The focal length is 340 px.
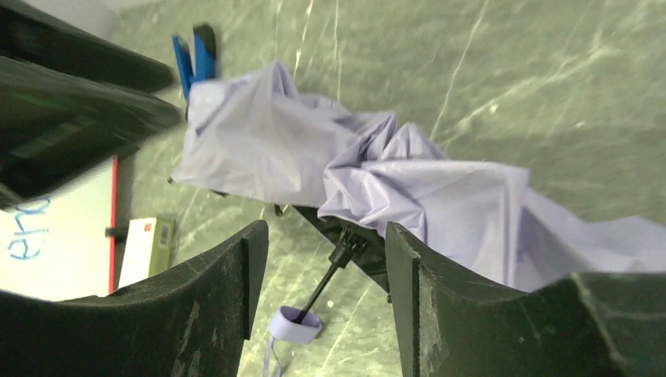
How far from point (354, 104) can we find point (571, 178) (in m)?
0.242

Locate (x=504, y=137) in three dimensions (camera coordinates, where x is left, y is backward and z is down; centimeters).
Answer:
(-16.5, -33.7, -5.0)

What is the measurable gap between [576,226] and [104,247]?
579 mm

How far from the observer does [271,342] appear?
0.382 m

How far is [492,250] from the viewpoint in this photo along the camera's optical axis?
0.189m

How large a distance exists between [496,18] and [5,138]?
0.424 metres

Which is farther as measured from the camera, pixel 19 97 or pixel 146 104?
pixel 146 104

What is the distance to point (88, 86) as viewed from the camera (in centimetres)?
14.8

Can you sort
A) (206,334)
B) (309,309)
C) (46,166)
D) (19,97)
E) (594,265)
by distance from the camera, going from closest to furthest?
(206,334) < (19,97) < (46,166) < (594,265) < (309,309)

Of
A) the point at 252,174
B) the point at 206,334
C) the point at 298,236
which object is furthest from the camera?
the point at 298,236

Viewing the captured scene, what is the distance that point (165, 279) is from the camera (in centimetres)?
8.4

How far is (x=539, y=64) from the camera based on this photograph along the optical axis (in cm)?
34.1

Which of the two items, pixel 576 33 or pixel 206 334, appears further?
pixel 576 33

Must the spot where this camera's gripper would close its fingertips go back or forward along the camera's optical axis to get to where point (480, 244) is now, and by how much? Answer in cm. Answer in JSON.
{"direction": "forward", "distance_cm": 4.9}

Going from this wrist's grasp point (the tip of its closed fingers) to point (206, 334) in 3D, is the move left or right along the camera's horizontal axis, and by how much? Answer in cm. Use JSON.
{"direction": "left", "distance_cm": 2.6}

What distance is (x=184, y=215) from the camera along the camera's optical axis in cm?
49.1

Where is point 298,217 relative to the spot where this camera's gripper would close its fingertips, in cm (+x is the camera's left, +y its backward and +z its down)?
(4.4, -26.2, 1.8)

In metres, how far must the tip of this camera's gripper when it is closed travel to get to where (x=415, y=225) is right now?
0.111

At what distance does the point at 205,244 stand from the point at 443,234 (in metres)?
0.346

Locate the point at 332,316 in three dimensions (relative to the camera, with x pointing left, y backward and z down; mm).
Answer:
(7, -362, 138)

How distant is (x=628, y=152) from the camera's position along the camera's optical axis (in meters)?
0.292

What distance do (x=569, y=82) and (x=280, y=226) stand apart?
0.343 metres

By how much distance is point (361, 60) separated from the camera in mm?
433

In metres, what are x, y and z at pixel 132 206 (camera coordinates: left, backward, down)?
(0.333, -0.544, 0.032)

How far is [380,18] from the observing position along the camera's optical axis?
439mm

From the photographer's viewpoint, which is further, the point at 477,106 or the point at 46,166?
the point at 477,106

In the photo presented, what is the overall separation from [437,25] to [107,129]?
0.369 meters
